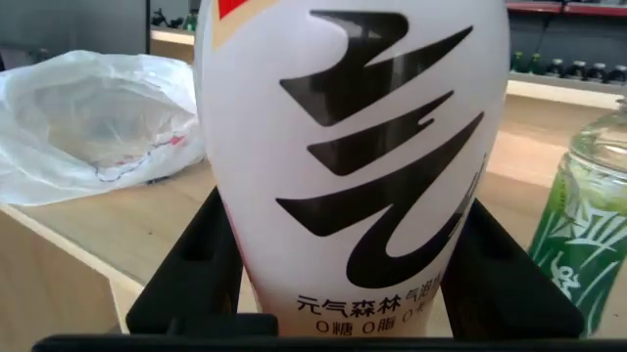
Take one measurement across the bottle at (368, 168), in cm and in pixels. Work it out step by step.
Physical span ~ 6.1 cm
Edges: (212, 168), (483, 168)
Span in the image = 483 - 212 = 271 px
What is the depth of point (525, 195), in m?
0.443
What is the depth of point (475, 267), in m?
0.076
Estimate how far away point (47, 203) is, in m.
0.369
